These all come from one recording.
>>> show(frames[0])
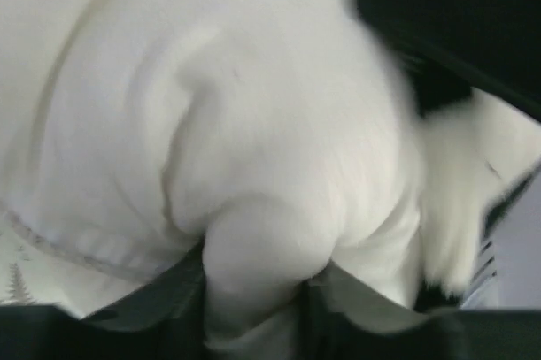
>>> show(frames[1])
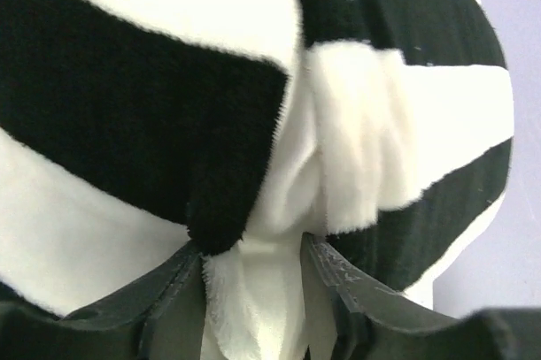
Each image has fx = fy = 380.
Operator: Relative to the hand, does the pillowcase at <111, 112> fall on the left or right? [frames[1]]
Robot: left
